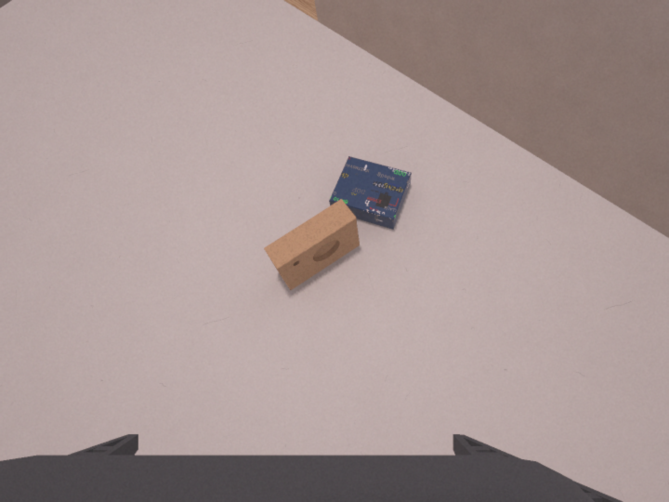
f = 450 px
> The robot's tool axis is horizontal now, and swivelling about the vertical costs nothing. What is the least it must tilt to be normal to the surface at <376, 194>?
90 degrees
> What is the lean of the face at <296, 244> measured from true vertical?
90 degrees
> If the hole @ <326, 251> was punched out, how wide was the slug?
3 cm
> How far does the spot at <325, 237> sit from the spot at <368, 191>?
7 cm
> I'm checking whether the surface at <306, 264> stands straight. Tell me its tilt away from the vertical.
0 degrees
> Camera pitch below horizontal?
66 degrees
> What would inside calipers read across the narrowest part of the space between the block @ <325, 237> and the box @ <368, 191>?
1 cm
